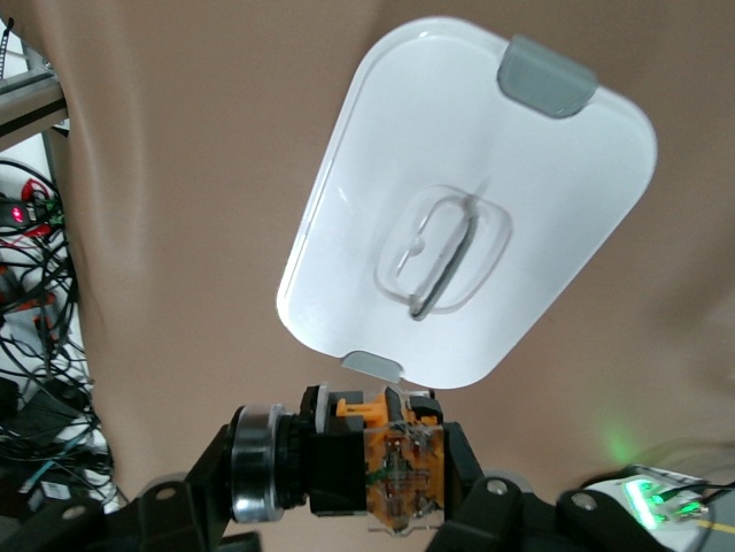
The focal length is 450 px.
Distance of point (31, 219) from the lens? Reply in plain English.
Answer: In camera coordinates, point (31, 219) has a depth of 57.3 cm.
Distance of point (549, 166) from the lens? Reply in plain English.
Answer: In camera coordinates, point (549, 166) has a depth of 32.9 cm.
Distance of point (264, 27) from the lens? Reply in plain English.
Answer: In camera coordinates, point (264, 27) has a depth of 42.7 cm.
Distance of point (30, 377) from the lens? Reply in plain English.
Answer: In camera coordinates, point (30, 377) has a depth of 76.7 cm.
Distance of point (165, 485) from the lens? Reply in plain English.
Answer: In camera coordinates, point (165, 485) has a depth of 11.2 cm.
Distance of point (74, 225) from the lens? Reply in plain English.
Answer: In camera coordinates, point (74, 225) has a depth of 58.9 cm.
